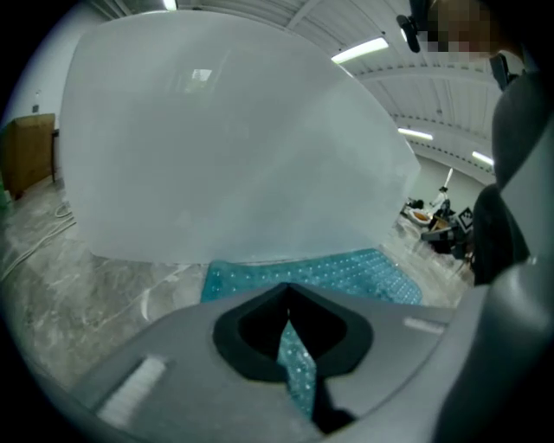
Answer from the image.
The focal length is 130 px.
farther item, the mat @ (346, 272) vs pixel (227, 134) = mat @ (346, 272)
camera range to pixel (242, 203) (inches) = 13.7
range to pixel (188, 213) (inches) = 11.9
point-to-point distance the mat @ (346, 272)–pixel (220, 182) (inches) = 23.0
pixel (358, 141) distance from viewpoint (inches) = 14.7
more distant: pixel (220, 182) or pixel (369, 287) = pixel (369, 287)
